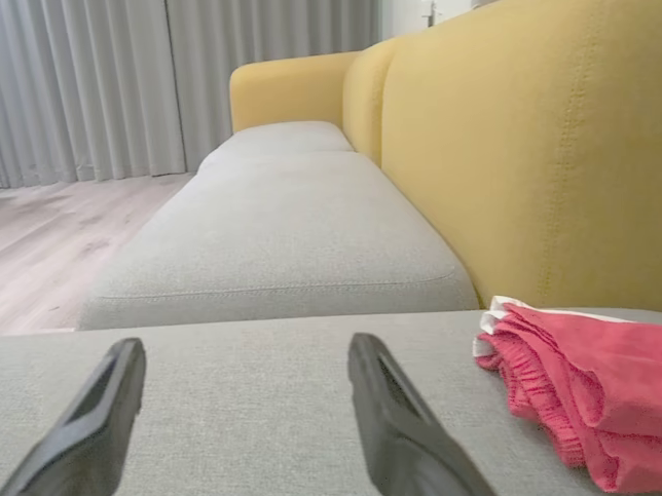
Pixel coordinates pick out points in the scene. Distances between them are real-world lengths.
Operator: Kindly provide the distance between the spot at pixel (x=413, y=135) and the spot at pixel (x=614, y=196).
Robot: Somewhere around 649mm.
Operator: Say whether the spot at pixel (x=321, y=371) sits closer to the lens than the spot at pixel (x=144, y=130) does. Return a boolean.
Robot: true
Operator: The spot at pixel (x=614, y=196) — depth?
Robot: The spot at pixel (x=614, y=196) sits about 591mm away.
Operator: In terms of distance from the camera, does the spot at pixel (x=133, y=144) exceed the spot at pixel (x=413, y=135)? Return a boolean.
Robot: true
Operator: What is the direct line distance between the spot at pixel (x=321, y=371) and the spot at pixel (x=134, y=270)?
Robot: About 440mm apart.
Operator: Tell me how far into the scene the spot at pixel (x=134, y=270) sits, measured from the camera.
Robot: 711mm, roughly.
